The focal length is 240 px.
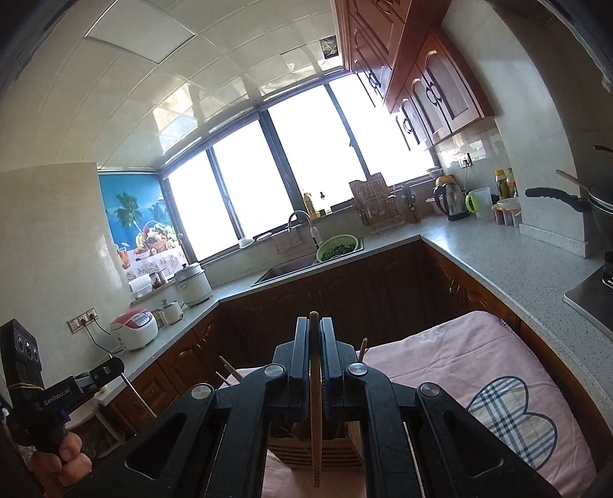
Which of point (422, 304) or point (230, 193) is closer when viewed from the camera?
point (422, 304)

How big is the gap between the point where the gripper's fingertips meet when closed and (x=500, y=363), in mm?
434

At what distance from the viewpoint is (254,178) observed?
2123 millimetres

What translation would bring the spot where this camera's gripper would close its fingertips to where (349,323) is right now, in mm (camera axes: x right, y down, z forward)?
(248, 358, 1360)

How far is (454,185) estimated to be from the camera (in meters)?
1.187

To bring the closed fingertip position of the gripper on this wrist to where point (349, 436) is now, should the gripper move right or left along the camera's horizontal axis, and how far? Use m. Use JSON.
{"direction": "right", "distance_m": 0.046}

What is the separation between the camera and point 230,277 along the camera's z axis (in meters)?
2.246

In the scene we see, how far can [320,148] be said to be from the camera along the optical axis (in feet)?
6.346

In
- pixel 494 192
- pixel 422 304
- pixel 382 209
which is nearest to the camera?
pixel 494 192

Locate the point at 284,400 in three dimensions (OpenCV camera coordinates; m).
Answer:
(-0.008, 0.044, 0.066)

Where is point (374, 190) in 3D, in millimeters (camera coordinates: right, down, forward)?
(458, -523, 1604)

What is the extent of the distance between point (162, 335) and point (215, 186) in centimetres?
157.7

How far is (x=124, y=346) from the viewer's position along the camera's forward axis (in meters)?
1.056

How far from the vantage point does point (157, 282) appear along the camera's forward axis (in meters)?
1.717

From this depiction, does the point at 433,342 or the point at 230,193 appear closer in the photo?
the point at 433,342

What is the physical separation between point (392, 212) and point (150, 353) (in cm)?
180.6

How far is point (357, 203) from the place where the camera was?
64.86 inches

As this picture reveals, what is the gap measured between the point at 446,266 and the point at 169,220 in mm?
2563

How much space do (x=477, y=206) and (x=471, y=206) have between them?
0.034 metres

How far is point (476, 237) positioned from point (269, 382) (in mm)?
1058

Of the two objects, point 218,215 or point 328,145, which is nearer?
point 328,145

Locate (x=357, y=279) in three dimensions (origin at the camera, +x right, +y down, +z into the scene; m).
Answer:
(0.278, 0.102, 1.398)

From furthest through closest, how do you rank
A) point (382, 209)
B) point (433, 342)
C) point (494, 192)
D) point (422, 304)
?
point (382, 209)
point (422, 304)
point (494, 192)
point (433, 342)

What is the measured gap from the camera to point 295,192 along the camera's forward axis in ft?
6.763

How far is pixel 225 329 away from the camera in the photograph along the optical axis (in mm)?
1585

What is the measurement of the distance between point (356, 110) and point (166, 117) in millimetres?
1625

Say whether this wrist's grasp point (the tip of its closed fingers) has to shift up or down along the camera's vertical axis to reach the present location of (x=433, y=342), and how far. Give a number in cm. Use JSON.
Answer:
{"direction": "down", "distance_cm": 15.2}
